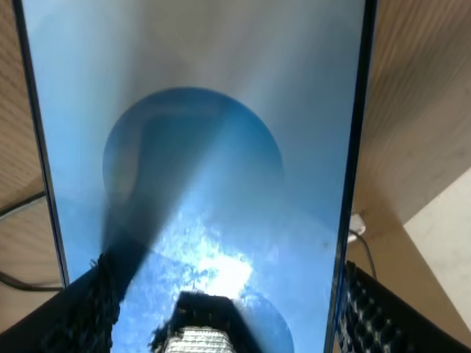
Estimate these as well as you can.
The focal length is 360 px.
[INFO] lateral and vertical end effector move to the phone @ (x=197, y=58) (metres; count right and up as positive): [-0.01, +0.06]
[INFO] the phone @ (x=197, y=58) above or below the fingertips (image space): above
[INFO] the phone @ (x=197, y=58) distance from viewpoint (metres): 0.08
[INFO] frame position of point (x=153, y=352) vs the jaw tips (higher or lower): lower
